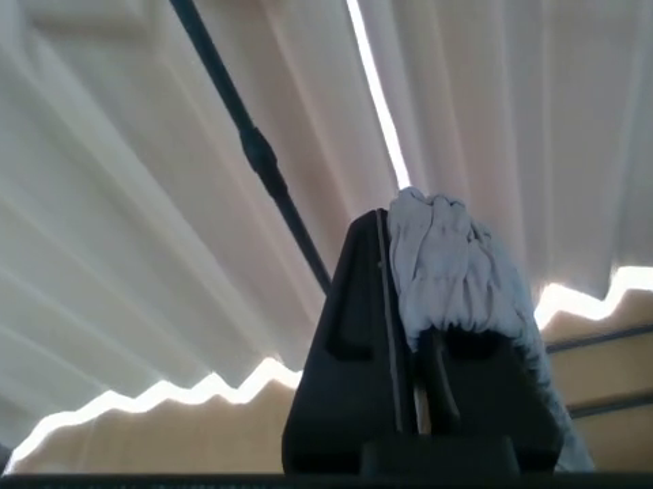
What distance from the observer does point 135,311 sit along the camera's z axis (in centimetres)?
107.8

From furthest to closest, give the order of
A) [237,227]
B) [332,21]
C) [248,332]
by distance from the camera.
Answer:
1. [248,332]
2. [237,227]
3. [332,21]

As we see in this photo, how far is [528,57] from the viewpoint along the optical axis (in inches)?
26.88

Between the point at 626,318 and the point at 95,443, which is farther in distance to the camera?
the point at 95,443

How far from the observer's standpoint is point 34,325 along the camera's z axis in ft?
3.635

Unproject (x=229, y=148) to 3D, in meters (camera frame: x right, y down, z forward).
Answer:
(-0.166, -0.165, 0.779)

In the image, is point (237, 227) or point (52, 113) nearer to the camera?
point (52, 113)

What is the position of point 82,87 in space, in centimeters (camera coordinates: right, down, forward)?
(-35.6, -23.0, 67.7)

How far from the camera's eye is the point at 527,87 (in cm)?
71.6

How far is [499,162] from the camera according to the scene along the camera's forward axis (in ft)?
2.679

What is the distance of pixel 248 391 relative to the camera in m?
1.321

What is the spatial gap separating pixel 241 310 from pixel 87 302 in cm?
34.1

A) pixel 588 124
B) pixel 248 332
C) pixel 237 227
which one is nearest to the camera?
pixel 588 124

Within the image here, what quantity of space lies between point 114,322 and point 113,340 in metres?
0.079

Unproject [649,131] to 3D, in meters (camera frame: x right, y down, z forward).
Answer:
(0.597, -0.210, 0.775)

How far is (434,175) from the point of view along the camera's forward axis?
2.757ft

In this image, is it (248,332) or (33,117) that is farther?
(248,332)

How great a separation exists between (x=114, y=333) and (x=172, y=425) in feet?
1.235

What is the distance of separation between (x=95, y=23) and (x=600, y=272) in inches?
43.49

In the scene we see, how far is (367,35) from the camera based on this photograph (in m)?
0.648

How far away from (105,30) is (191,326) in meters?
0.715

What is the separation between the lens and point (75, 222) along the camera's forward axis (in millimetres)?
886

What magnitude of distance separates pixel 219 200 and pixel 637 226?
0.902m
